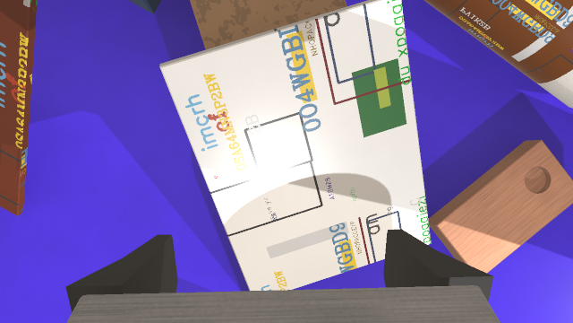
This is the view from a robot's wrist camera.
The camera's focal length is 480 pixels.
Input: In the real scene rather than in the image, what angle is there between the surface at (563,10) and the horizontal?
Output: approximately 34 deg
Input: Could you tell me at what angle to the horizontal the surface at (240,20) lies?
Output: approximately 0 deg
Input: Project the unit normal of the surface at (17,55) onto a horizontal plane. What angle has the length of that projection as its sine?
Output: approximately 41 deg
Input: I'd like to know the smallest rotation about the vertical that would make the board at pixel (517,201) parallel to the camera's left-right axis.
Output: approximately 38 deg
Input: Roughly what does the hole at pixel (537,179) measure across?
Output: approximately 1.4 centimeters
